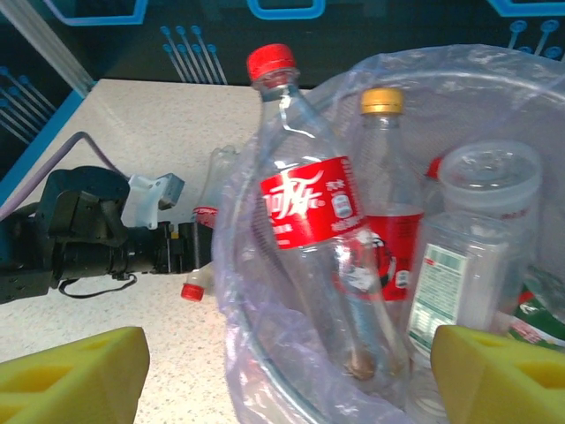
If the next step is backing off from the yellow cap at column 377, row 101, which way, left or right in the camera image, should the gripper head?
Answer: left
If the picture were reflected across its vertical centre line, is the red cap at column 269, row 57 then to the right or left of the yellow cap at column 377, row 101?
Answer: right
